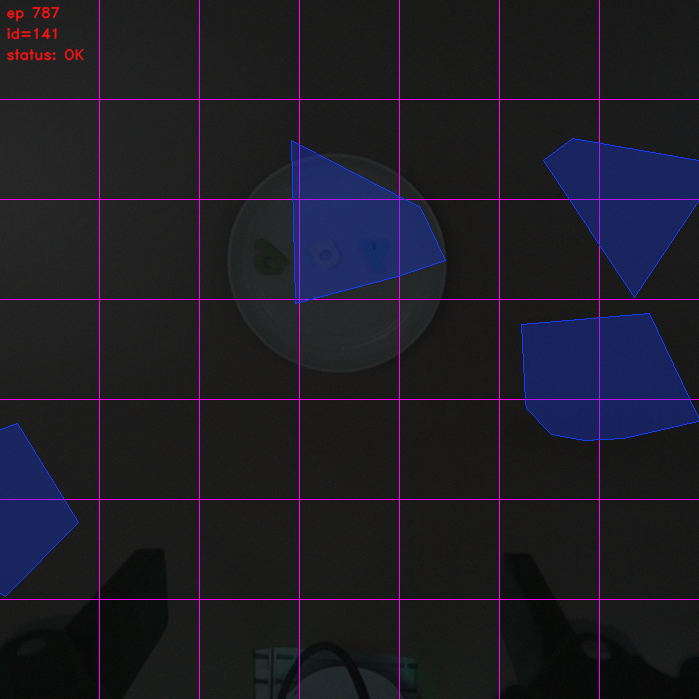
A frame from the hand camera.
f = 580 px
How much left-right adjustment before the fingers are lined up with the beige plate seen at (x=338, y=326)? Should be 0.9 inches left.
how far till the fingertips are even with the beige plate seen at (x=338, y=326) 15.7 inches in the pointing direction.
